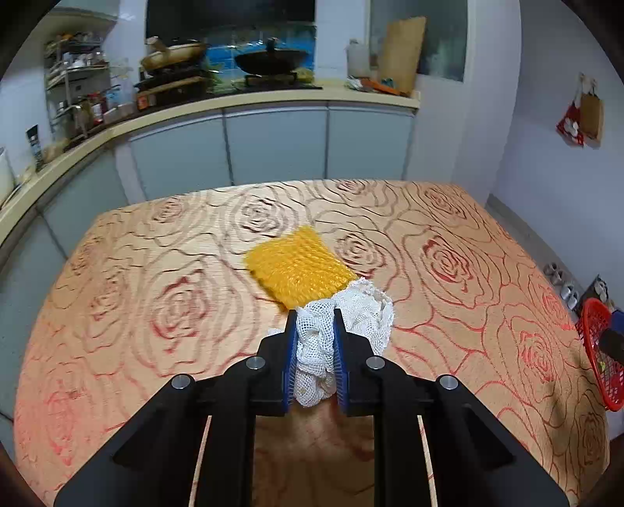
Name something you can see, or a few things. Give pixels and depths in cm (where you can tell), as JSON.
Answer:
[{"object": "white foam net wad", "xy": [365, 314]}, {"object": "rose-pattern tablecloth", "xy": [449, 273], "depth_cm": 20.9}, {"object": "yellow foam net", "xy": [298, 271]}]

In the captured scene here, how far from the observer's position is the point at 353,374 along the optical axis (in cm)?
7.1

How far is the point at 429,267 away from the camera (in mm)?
214

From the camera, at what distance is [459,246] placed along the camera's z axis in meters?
0.239

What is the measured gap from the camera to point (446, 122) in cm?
65.3

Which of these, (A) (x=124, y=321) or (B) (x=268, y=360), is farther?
(A) (x=124, y=321)

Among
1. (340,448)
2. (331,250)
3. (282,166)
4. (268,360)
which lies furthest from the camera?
(282,166)

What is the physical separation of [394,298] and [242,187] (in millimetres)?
246

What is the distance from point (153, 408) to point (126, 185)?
3.175 ft

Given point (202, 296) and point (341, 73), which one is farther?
point (341, 73)

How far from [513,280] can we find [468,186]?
0.755m

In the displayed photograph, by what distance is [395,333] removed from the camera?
0.541ft

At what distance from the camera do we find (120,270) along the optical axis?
20.2cm

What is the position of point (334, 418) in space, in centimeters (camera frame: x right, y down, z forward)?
(1.4, 9.5, 12.1)

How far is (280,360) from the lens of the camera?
7.8 cm

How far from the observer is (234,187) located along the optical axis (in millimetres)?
316

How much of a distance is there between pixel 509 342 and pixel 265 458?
211 mm

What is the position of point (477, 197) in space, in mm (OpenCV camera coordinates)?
(710, -263, 826)
